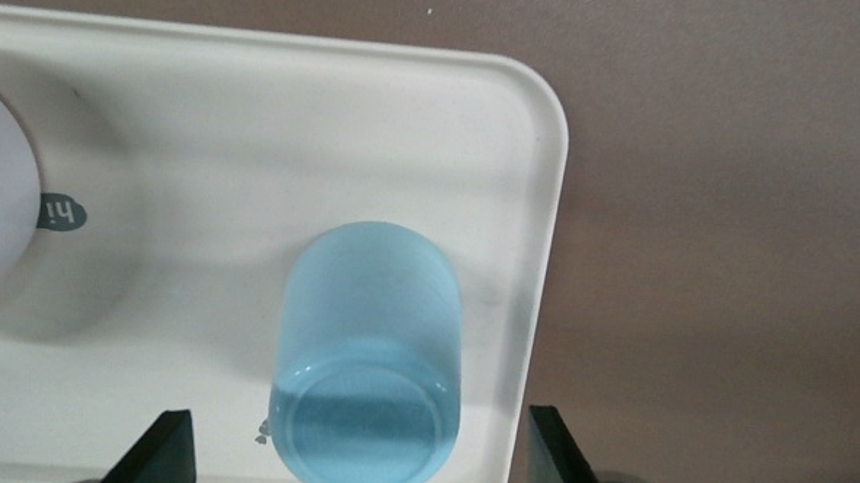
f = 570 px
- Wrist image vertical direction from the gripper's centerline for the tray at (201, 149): up
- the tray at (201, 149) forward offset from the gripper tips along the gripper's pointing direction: 2.4 inches
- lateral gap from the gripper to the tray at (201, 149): left: 2.6 inches
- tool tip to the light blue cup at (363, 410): 0.5 inches
